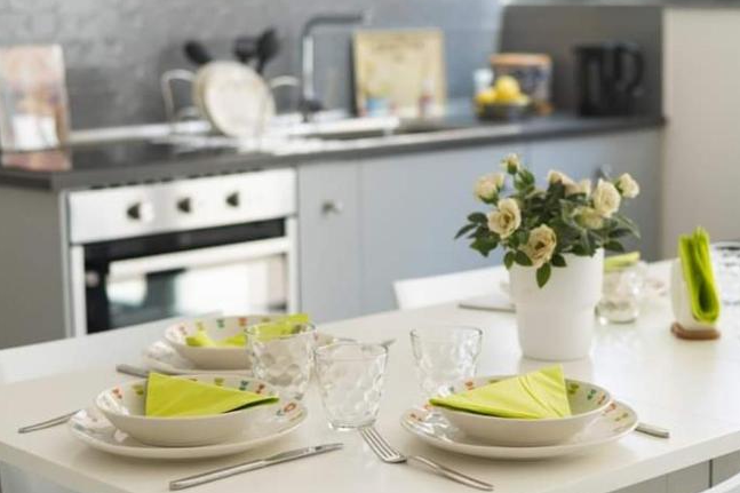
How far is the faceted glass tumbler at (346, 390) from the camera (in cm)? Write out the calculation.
Opposite edges: (351, 340), (351, 430)
Real span ≈ 11.3 cm
Span in the image = 430 − 340 = 90 px
Focal length ≈ 1570 px
Depth = focal length × real span ÷ span in the image = 1570 × 11.3 ÷ 90 = 197.1 cm
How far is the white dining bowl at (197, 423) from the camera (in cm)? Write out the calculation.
Opposite edges: (97, 409), (279, 401)
Real span ≈ 21.7 cm
Span in the image = √((279 − 97)² + (409 − 401)²) = 182 px
Depth = focal length × real span ÷ span in the image = 1570 × 21.7 ÷ 182 = 187.2 cm
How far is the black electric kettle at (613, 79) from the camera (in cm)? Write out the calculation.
Opposite edges: (609, 44), (609, 116)
Real span ≈ 23.2 cm
Span in the image = 116 − 44 = 72 px
Depth = focal length × real span ÷ span in the image = 1570 × 23.2 ÷ 72 = 505.9 cm
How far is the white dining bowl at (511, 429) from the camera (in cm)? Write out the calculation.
Opposite edges: (455, 433), (611, 402)
Real span ≈ 19.1 cm
Span in the image = √((611 − 455)² + (433 − 402)²) = 159 px
Depth = focal length × real span ÷ span in the image = 1570 × 19.1 ÷ 159 = 188.6 cm
